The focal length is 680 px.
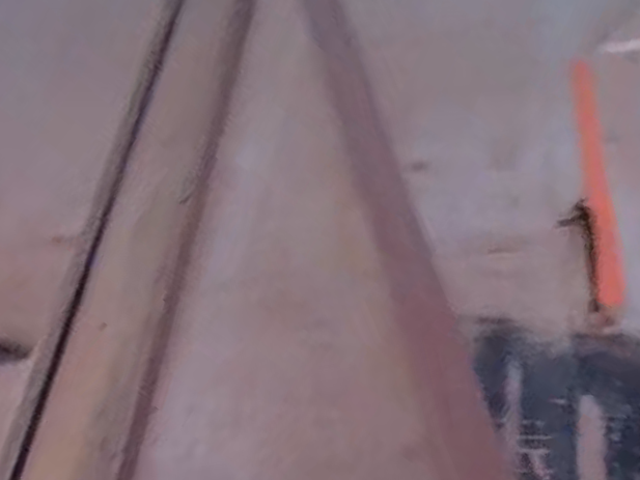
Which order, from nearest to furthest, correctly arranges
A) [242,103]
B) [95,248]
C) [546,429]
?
1. [546,429]
2. [95,248]
3. [242,103]

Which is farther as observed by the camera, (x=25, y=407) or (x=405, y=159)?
(x=405, y=159)

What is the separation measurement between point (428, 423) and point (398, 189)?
1.050ft

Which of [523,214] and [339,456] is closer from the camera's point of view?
[339,456]

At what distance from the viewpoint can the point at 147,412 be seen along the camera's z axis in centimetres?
69.9

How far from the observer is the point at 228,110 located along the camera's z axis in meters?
0.98

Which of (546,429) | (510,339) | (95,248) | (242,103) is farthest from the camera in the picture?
(242,103)

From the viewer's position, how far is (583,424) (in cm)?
66.9

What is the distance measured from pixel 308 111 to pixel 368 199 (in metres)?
0.19

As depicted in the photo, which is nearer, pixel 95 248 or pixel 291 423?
pixel 291 423

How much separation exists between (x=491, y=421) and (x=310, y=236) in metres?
0.31

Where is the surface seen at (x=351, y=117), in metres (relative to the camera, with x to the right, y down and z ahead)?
(0.045, -0.166, 0.963)

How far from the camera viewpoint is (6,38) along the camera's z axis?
1.23m

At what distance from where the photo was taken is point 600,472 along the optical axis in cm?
64.0

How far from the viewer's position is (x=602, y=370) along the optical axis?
701 mm

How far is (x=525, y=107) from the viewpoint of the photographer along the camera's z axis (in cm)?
94.4

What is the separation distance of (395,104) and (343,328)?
1.196 ft

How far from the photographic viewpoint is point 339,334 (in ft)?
2.48

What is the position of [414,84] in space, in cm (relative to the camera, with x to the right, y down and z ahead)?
(13.5, -21.8, 99.0)

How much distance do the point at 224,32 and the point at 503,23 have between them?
41.5 centimetres

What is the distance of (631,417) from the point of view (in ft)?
2.19

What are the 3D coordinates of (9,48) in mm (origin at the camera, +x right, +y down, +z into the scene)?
(-519, -318, 1242)

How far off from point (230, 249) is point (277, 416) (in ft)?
0.71
